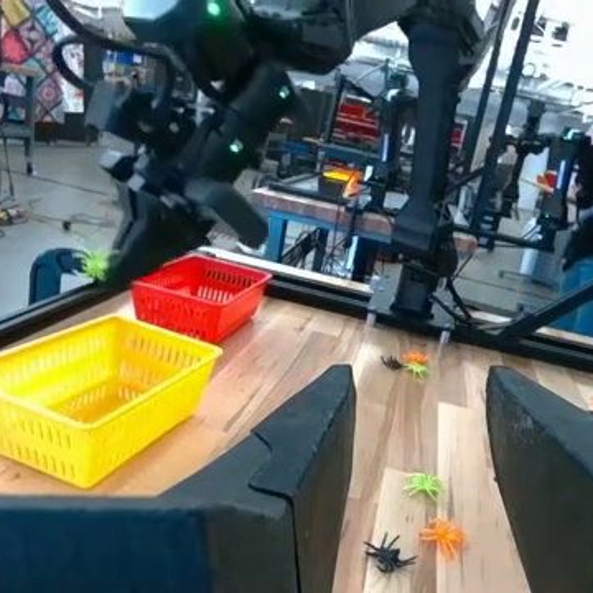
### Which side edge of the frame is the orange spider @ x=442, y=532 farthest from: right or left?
left

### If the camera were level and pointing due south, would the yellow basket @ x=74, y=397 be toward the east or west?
east

